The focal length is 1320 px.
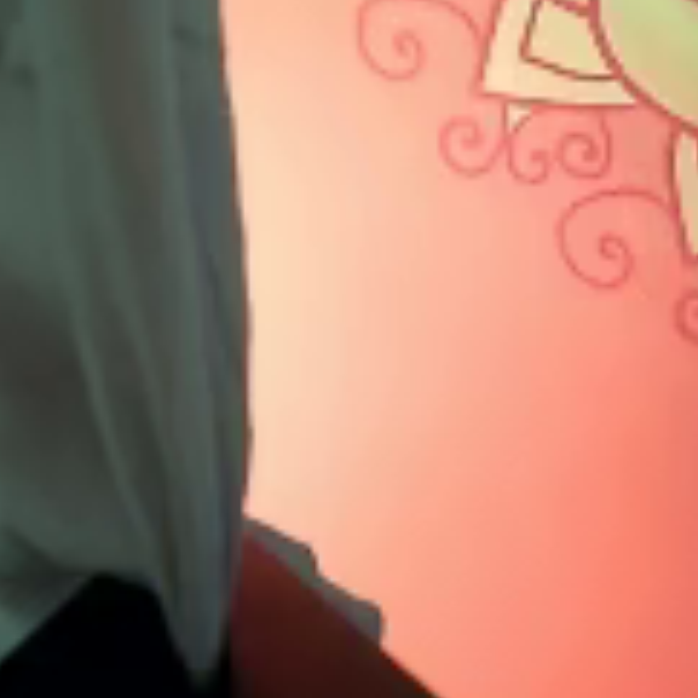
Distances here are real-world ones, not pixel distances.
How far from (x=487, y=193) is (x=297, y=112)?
9.1 centimetres

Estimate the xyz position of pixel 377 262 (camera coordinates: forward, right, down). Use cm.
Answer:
(57.8, 1.2, -3.7)

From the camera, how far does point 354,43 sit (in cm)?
58.9

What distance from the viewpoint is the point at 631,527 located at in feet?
1.946

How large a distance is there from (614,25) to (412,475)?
22.5cm

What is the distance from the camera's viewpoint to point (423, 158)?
590 mm

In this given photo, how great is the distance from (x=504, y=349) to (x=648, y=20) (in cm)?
16.8

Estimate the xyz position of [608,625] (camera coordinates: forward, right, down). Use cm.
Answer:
(58.5, 11.0, 11.9)

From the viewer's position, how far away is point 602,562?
0.588 metres

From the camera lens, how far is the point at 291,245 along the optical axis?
1.866ft

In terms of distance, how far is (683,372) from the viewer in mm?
608

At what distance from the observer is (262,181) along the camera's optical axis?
56.9 cm

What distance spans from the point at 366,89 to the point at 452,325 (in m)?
0.110

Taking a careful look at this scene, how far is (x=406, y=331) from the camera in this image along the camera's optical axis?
0.577m

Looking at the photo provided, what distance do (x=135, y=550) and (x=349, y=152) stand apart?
0.450 meters

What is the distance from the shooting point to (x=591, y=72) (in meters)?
0.614

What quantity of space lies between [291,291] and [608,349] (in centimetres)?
14.4

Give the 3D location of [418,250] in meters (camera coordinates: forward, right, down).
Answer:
(0.583, 0.029, -0.042)
